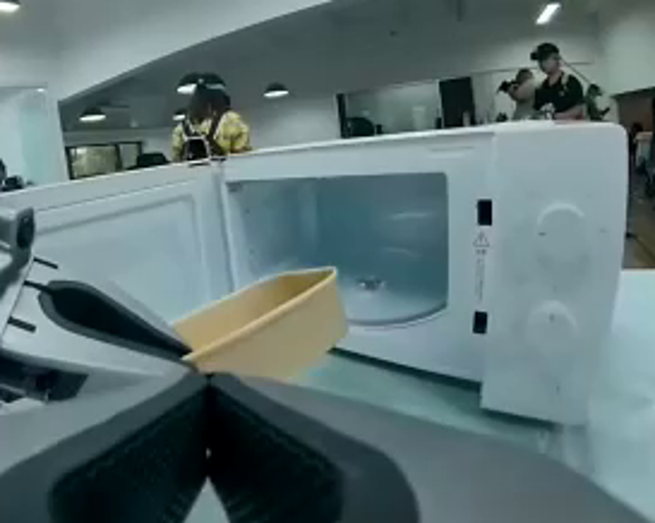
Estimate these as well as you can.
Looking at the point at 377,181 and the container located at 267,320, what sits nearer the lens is the container located at 267,320.
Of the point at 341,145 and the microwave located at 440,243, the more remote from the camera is the microwave located at 440,243.
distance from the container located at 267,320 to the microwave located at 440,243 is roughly 42 cm
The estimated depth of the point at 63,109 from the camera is 369 cm.
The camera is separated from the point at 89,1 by 286 cm.
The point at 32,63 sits 302 cm from the camera.
